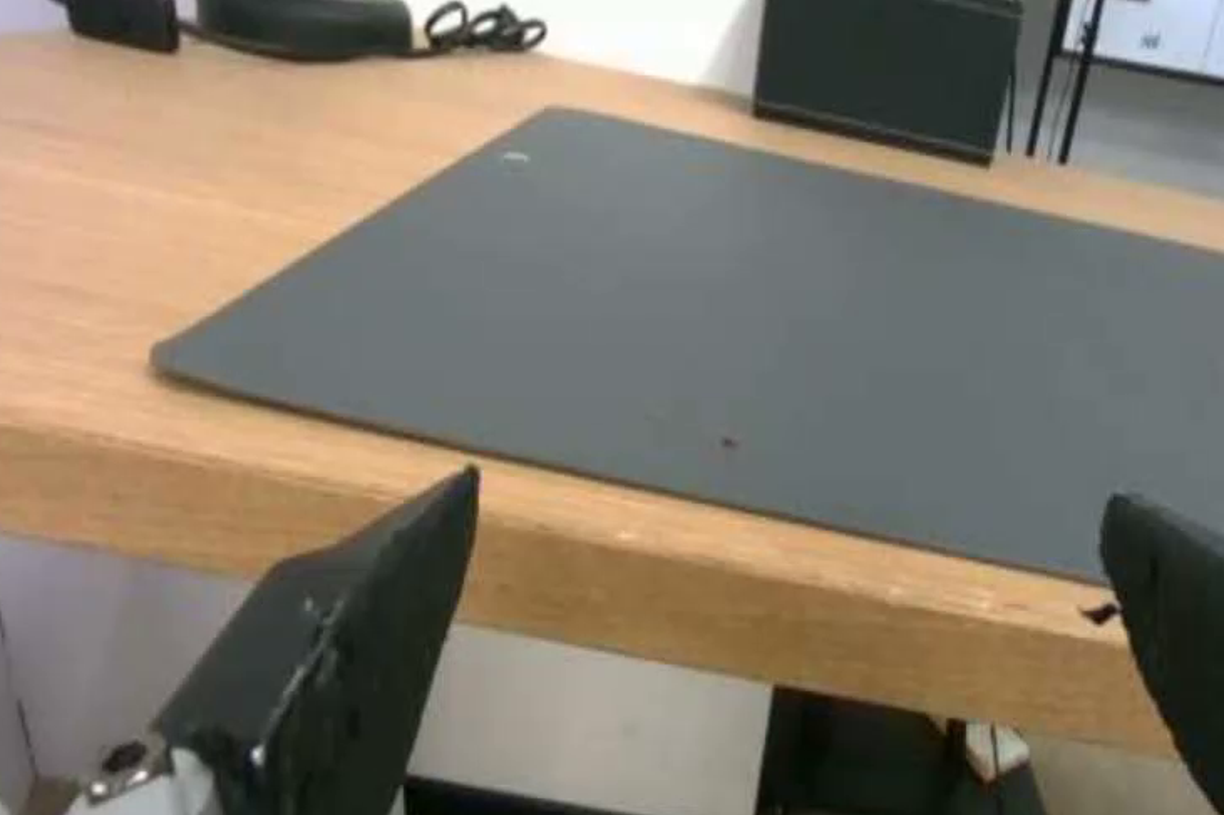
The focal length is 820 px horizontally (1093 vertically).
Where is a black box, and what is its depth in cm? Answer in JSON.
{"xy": [873, 54], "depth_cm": 64.5}
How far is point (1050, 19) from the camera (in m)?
2.685
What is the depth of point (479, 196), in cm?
35.4
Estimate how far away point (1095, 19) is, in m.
2.000
